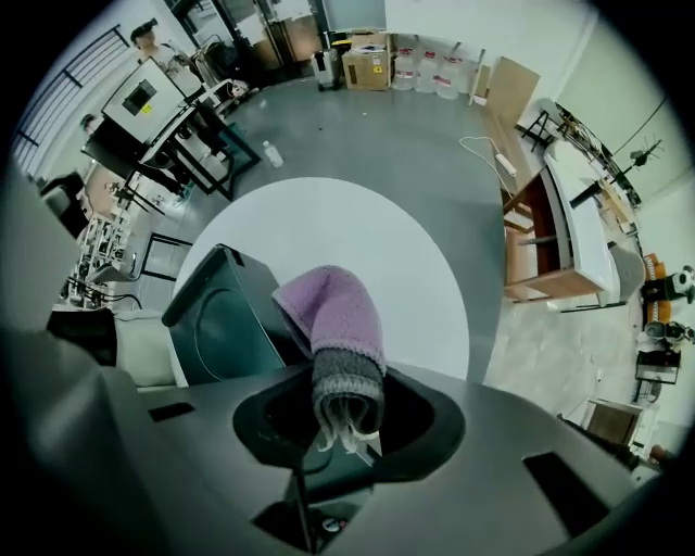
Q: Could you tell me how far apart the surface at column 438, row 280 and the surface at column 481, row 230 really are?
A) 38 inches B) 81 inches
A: A)
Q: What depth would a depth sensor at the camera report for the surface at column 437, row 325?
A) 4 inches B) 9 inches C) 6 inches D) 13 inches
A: C)
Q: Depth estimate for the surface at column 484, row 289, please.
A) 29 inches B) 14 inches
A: A)
